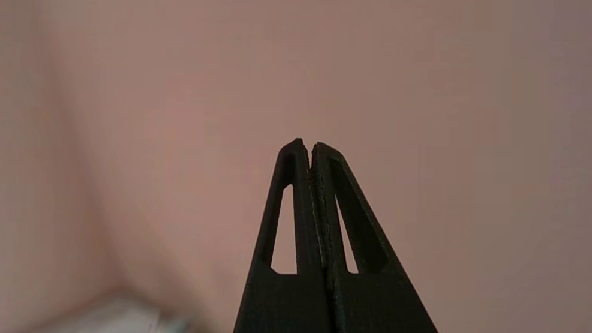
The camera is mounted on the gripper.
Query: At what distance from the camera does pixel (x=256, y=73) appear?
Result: About 339 mm.
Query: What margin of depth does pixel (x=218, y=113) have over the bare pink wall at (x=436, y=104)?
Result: About 137 mm.
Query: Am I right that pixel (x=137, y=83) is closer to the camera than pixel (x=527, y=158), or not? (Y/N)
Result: N.
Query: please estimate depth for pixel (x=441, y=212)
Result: About 252 mm.
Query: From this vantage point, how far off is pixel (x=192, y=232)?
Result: About 494 mm.
